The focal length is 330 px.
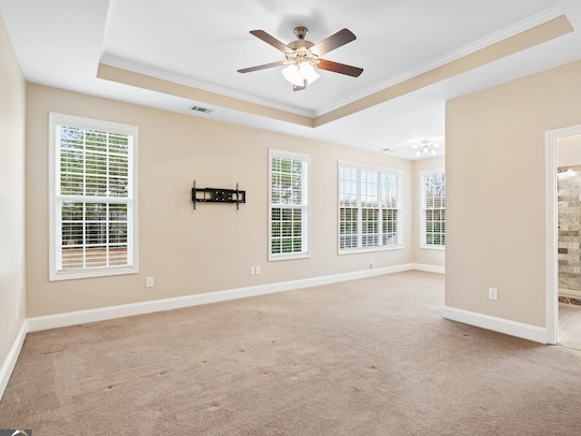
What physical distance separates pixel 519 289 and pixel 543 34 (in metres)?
2.42

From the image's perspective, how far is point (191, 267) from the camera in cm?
485

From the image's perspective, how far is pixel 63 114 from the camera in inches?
158

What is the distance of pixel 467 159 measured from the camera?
12.7ft

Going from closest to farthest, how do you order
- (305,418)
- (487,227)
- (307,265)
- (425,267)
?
(305,418) < (487,227) < (307,265) < (425,267)

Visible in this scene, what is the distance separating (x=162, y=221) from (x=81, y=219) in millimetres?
921

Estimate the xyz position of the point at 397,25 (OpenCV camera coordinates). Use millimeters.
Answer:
(974, -1739, 2980)

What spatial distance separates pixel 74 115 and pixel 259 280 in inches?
132

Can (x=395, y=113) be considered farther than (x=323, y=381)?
Yes

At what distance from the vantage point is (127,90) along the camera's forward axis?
158 inches

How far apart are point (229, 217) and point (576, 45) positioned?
175 inches

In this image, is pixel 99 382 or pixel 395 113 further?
pixel 395 113

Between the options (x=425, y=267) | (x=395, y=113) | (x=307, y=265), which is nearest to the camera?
(x=395, y=113)

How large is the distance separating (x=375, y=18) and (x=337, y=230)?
13.7 feet

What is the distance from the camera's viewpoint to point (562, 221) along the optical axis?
503 cm

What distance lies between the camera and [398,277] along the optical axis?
6919 millimetres

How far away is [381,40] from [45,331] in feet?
15.4

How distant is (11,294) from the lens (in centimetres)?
295

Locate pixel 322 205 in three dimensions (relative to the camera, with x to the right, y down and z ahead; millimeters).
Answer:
(629, -234, 6363)

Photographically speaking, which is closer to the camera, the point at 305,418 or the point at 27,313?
the point at 305,418

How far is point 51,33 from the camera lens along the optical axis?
2.87 meters

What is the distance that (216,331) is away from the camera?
3724mm

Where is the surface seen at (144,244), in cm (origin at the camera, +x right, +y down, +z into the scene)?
(-192, 35, 449)
